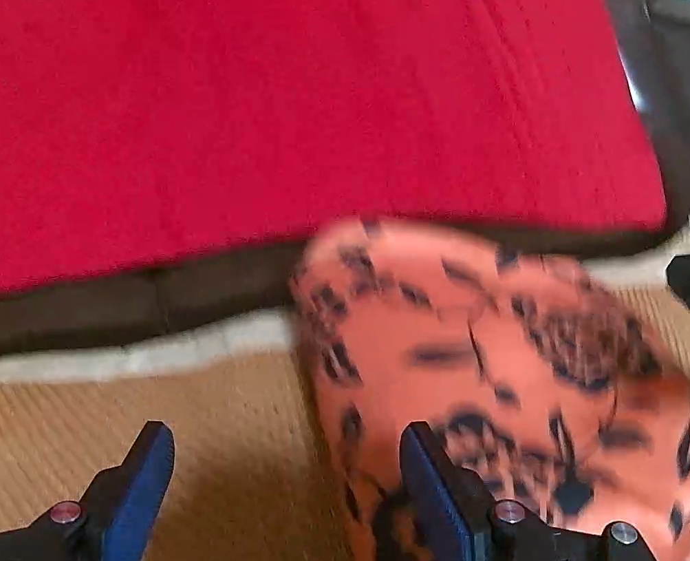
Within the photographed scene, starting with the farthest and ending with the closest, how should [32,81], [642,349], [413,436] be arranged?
[32,81] → [642,349] → [413,436]

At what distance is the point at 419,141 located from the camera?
1.226 ft

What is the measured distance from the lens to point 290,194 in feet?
1.15

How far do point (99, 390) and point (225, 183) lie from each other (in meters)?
0.20

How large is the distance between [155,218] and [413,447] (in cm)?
30.0

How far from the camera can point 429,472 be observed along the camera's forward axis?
9.2 centimetres

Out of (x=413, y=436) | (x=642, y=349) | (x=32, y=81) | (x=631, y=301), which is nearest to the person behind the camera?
(x=413, y=436)

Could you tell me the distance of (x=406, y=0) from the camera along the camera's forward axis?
14.66 inches

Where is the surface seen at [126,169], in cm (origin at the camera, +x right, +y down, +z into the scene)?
(-18.3, -9.9, 31.8)

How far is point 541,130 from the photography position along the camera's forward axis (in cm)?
40.8

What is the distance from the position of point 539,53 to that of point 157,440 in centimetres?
53.0

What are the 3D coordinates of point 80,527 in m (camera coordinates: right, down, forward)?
(-0.050, 0.047, 0.059)

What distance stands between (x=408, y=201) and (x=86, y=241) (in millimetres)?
285

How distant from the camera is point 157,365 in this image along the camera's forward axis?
0.29 metres

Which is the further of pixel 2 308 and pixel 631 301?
pixel 631 301

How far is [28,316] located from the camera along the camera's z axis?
30.7 cm

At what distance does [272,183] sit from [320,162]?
0.05 m

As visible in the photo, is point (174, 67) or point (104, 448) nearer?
point (104, 448)

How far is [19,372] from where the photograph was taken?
0.891 ft

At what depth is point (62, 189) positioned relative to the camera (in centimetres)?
30.2

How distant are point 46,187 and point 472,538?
0.39 m

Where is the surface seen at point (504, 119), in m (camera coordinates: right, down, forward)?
(0.169, -0.167, 0.396)

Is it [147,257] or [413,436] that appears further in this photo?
[147,257]
